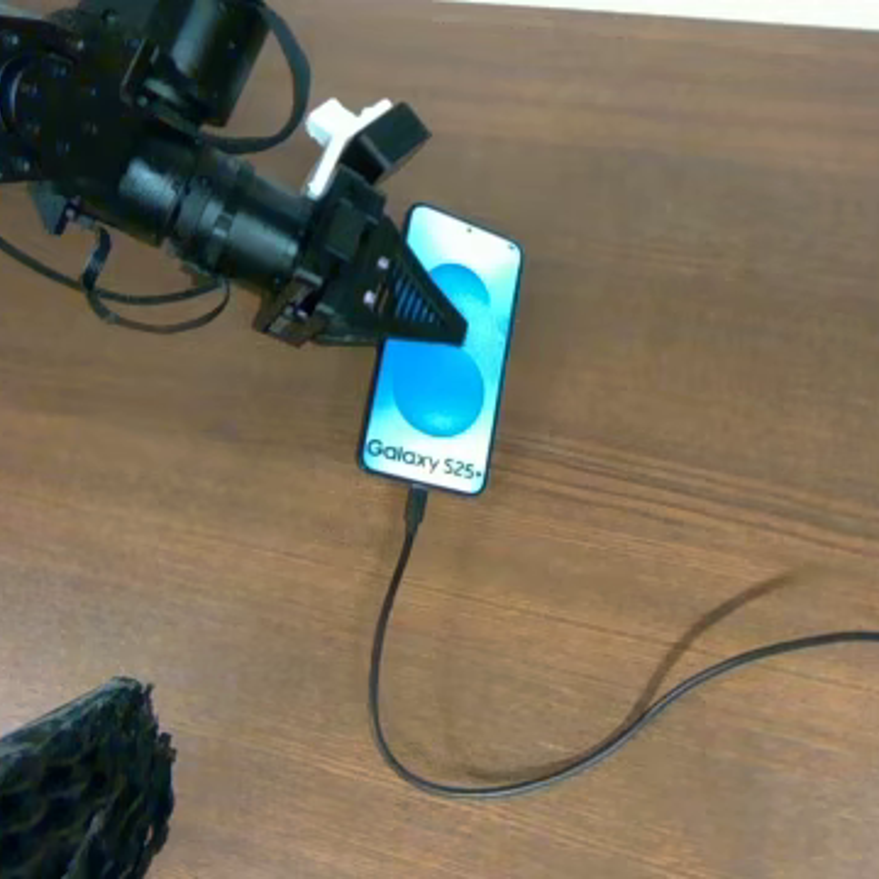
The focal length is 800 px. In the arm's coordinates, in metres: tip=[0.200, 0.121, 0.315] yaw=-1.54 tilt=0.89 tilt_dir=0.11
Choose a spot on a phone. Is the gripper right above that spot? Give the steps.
Phone: at (433, 406)
Spot straight below the gripper: (612, 803)
Offset right in the picture: about -0.090 m
Offset up in the picture: about 0.196 m
Picture right, in the arm's axes = (cos(yaw), sin(yaw)) = (cos(-1.54), sin(-1.54)) = (0.031, -1.000)
Picture up, in the arm's axes = (-sin(yaw), cos(yaw)) = (1.000, 0.031)
Move = offset right * picture right + offset up * picture up = -0.090 * (0.031, -1.000) + 0.196 * (1.000, 0.031) = (0.193, 0.096) m
Target = tip + move = (0.200, 0.121) + (0.193, 0.096) = (0.393, 0.217) m
Distance to move = sqrt(0.193^2 + 0.096^2) = 0.216 m
Lined up (within 0.02 m)? 0.216 >= 0.02, so no
